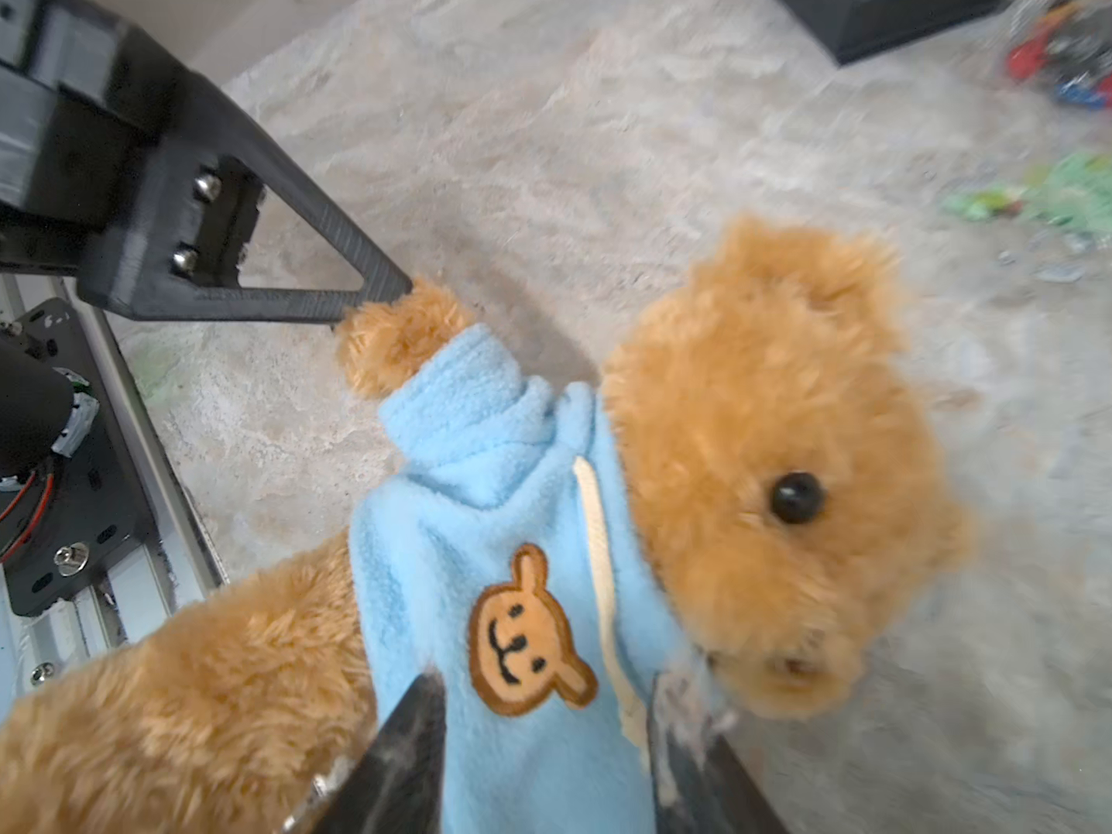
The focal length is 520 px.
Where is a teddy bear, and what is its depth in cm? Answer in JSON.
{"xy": [716, 513], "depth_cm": 13.3}
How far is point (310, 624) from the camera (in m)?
0.139
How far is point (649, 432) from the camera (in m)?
0.147
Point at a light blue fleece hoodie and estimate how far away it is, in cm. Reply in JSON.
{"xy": [546, 767], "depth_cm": 12.6}
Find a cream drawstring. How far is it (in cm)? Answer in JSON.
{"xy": [588, 487], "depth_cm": 14.7}
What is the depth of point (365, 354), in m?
0.166
